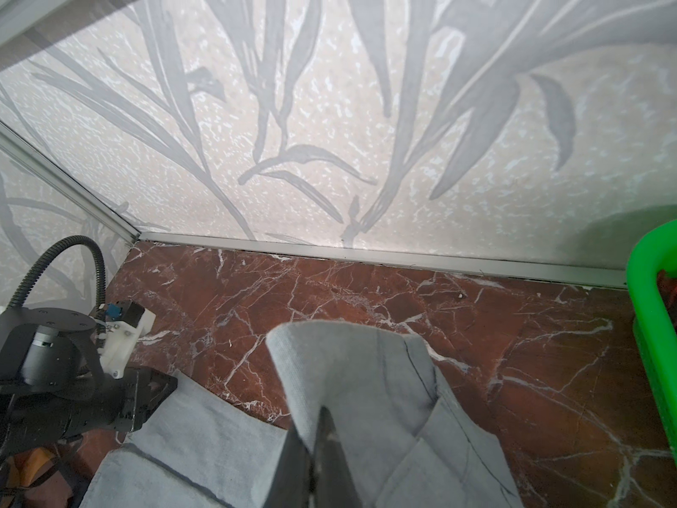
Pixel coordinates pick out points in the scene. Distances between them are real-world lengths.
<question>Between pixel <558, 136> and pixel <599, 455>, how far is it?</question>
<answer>Approximately 0.262 m</answer>
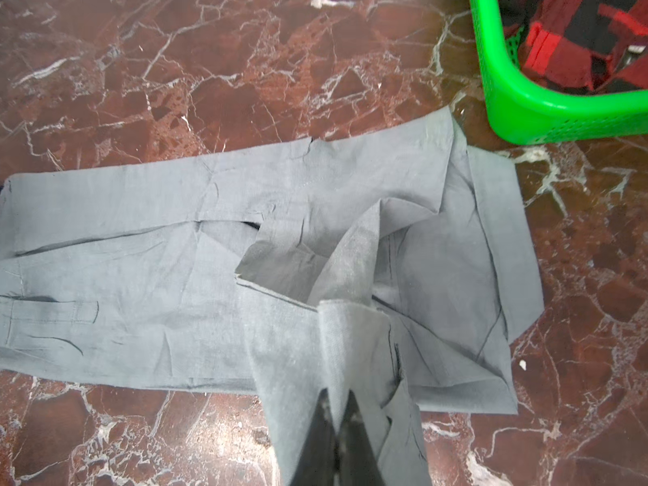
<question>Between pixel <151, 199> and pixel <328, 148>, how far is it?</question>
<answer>Approximately 0.227 m</answer>
